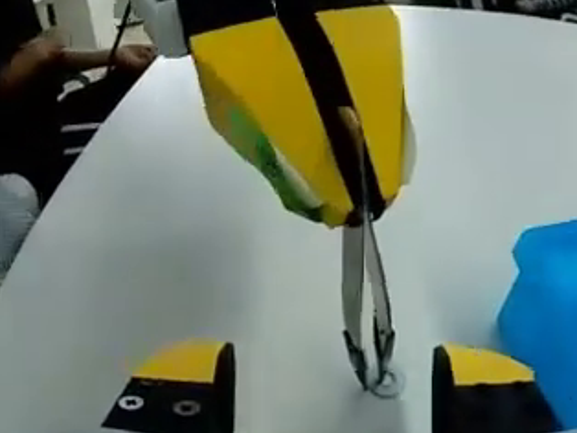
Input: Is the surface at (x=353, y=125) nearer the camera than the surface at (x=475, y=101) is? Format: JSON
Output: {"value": true}
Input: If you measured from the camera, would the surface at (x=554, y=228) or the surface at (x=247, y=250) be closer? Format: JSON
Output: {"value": "surface at (x=554, y=228)"}
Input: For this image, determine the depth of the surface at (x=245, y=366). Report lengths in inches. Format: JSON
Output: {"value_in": 6.2}
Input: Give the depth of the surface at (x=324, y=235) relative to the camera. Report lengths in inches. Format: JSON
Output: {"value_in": 8.3}
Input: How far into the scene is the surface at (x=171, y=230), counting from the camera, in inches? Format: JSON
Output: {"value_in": 8.7}
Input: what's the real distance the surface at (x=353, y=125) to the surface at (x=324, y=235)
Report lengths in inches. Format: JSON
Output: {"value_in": 5.5}
